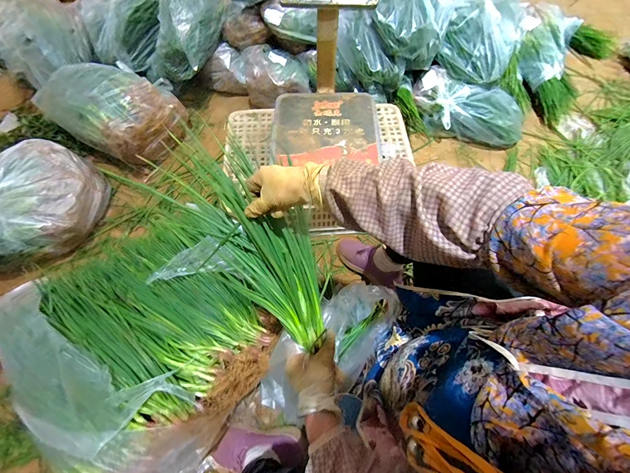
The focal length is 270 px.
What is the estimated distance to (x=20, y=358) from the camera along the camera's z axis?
487mm

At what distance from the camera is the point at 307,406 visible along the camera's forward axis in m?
0.36

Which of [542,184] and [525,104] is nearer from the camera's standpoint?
[542,184]

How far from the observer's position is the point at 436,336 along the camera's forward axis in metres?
0.44

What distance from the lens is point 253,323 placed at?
673mm

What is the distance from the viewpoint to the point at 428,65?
1.03 m

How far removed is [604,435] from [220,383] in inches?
20.53

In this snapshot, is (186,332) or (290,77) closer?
(186,332)

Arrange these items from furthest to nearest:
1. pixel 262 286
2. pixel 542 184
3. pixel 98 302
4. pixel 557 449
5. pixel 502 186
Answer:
pixel 542 184 > pixel 98 302 > pixel 262 286 > pixel 502 186 > pixel 557 449

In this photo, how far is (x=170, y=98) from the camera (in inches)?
39.59

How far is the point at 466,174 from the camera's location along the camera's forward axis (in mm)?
296

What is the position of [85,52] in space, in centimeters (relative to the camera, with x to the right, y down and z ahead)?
(-91.9, -73.8, 108.5)

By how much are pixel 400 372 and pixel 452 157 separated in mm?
913

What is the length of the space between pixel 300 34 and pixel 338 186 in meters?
0.99

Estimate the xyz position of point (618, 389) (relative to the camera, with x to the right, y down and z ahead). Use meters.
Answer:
(0.197, 0.100, 0.176)

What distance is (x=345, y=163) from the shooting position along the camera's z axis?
13.77 inches

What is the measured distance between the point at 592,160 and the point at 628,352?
1227 mm

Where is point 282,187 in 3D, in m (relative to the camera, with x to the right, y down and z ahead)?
(-0.042, -0.064, 0.356)

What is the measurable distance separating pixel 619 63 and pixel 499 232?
161.6cm

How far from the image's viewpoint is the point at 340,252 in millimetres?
868

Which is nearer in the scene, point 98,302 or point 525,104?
point 98,302

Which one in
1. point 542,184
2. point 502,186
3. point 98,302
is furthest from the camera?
point 542,184

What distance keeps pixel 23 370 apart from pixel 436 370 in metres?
0.69
